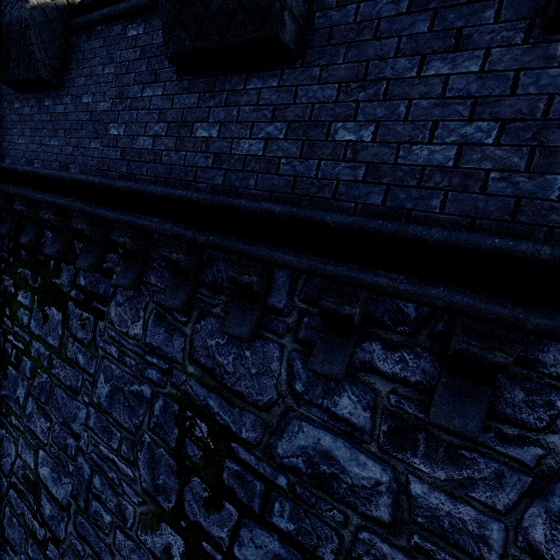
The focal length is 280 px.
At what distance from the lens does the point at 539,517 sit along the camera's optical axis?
193 cm

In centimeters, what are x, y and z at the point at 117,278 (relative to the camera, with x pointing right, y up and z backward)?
(-224, 2, -386)

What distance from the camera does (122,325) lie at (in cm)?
409

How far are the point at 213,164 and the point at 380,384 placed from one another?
257cm

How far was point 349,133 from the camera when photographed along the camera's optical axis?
2.14 meters

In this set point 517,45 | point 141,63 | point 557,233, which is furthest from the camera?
point 141,63

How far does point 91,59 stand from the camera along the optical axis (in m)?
3.84

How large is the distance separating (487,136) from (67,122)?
16.8 ft

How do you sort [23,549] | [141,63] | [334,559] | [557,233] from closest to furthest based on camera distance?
[557,233] → [334,559] → [141,63] → [23,549]

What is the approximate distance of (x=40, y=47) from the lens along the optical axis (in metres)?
3.88

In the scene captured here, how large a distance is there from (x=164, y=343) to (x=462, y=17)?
4.15m

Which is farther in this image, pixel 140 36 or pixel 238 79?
pixel 140 36

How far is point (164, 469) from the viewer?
3582mm

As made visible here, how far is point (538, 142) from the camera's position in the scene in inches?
64.1

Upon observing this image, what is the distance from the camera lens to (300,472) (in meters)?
2.74

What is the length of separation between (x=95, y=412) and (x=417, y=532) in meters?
4.43

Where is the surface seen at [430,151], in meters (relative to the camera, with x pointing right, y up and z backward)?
(1.01, 0.86, -1.88)

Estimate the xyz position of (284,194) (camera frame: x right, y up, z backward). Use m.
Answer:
(0.04, 0.72, -2.38)

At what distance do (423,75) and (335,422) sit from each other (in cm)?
285

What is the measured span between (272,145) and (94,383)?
4.37 m

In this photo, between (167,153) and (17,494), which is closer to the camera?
(167,153)

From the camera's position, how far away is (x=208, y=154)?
9.15 feet

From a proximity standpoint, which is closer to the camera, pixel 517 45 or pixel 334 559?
pixel 517 45
